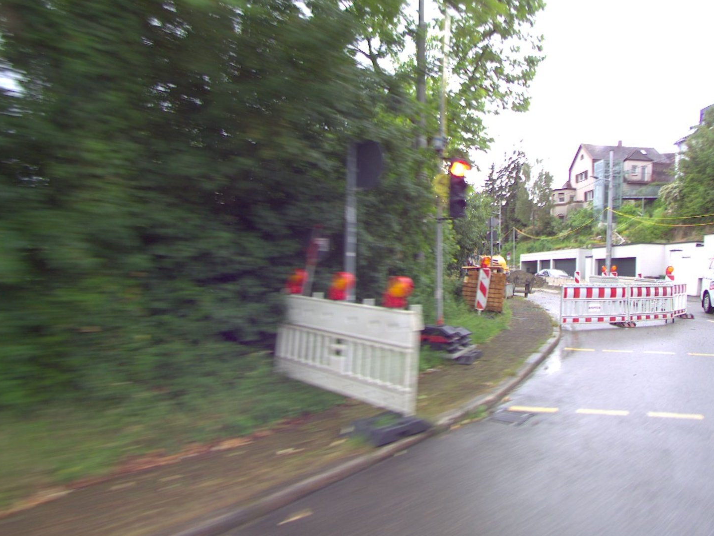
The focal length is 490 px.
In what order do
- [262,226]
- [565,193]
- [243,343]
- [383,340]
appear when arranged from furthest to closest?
[565,193] > [383,340] > [243,343] > [262,226]

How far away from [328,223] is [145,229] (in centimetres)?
200

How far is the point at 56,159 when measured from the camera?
472cm

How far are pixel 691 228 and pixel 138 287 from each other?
44.8 metres

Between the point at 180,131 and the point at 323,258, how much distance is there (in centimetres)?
263

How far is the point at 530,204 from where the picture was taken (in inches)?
2586

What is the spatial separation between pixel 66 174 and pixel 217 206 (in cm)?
161

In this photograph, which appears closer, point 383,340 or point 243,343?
point 243,343

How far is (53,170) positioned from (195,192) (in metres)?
1.20

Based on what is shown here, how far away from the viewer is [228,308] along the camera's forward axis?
527 cm

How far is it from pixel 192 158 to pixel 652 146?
7453cm

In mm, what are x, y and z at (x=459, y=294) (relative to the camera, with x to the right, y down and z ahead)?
(2769, 677, 13032)

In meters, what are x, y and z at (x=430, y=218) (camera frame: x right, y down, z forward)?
(1.75, -1.11, 11.60)

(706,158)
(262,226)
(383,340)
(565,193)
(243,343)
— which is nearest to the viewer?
(262,226)

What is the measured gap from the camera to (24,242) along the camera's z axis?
414cm

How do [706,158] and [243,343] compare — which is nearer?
[243,343]

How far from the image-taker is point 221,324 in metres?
5.12

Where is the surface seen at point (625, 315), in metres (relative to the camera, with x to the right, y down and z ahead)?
(6.92, 1.17, 12.23)

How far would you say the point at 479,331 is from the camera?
30.9 feet

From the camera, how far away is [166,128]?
5444 millimetres

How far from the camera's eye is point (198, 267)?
5.15 m

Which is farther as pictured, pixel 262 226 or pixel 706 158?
pixel 706 158

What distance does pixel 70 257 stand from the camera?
4583 mm
